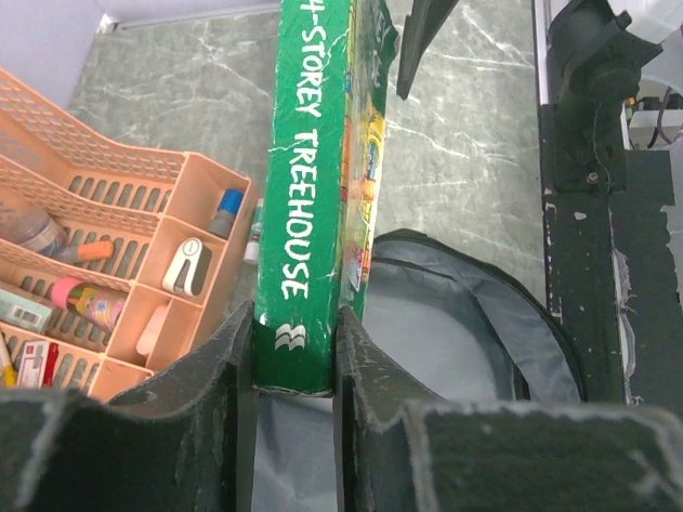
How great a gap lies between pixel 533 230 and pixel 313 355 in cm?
44.6

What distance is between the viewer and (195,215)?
55.9cm

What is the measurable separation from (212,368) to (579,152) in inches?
20.86

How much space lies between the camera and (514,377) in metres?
0.434

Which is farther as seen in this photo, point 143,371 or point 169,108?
point 169,108

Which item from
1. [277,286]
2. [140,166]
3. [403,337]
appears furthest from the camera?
[140,166]

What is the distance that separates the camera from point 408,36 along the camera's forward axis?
20.4cm

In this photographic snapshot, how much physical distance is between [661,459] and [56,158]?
75.4cm

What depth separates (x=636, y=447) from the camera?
3.3 centimetres

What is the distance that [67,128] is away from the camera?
0.549m

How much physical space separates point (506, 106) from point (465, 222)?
0.529 feet

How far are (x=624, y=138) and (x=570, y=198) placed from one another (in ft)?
0.300

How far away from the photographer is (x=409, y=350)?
1.449ft

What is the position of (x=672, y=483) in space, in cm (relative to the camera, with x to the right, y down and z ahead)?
(2.2, 1.5, 3.1)

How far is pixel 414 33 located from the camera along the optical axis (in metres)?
0.202

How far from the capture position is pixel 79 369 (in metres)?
0.551

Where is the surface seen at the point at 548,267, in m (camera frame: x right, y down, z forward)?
(0.213, 0.012, 0.491)

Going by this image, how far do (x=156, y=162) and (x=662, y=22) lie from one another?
0.533 meters

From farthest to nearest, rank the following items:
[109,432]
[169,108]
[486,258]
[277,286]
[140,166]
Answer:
[169,108] → [140,166] → [486,258] → [277,286] → [109,432]

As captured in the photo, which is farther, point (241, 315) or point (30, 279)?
point (30, 279)

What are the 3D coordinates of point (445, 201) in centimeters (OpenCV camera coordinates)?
(11.8, -6.2, 54.2)

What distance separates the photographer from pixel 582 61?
426mm
